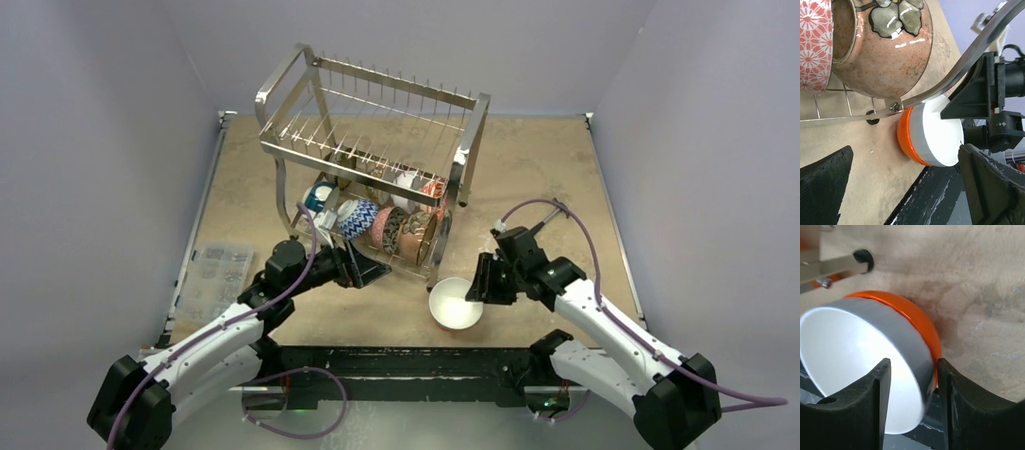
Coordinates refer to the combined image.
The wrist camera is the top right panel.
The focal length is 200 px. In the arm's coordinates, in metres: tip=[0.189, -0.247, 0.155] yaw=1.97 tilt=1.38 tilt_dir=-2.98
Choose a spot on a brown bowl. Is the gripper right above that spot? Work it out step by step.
Brown bowl: at (882, 47)
Spot straight below the gripper: (814, 169)
Error right in the image: about -0.025 m, ignoring height (the point only appears right of the landing spot because of the viewpoint)
Error up in the image: about 0.084 m
Image right, in the arm's axes = (cos(yaw), sin(yaw)) = (cos(1.97), sin(1.97)) = (-0.389, 0.921)
Image up, in the arm's axes = (-sin(yaw), cos(yaw)) = (-0.921, -0.389)
Move = error right * image right + error up * image up = -0.025 * (-0.389, 0.921) + 0.084 * (-0.921, -0.389) = (-0.068, -0.056) m
Target = tip + move = (0.189, -0.247) + (-0.068, -0.056) = (0.121, -0.303) m
Length of the move = sqrt((-0.068)^2 + (-0.056)^2) = 0.088 m
Lined up (within 0.02 m)? 0.088 >= 0.02, so no
